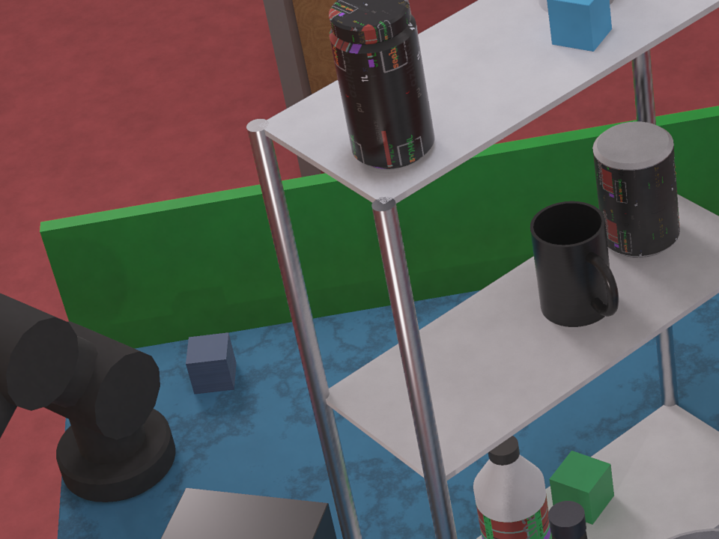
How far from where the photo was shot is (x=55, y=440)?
364.0cm

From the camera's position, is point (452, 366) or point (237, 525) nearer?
point (452, 366)

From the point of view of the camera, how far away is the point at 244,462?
2191 millimetres

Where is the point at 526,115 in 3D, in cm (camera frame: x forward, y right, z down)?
(156.7, 13.2, -12.1)

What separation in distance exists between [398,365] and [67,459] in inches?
20.92

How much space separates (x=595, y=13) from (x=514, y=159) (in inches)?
29.96

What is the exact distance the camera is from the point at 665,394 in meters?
2.136

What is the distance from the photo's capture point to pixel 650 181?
1821mm

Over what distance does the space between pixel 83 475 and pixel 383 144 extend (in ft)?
2.580

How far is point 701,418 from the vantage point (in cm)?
213.2

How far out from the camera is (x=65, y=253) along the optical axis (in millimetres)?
2406

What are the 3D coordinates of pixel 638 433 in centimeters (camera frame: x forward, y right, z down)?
(212.1, 29.7, 17.4)

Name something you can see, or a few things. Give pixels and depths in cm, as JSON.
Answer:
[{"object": "block", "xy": [211, 363], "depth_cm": 226.4}, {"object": "bottle", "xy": [511, 496], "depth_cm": 189.4}]

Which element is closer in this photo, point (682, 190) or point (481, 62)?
point (481, 62)

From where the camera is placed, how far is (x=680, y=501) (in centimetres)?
203.4

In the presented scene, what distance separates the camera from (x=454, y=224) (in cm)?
242.1

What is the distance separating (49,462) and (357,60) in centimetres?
225.0

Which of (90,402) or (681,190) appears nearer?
(90,402)
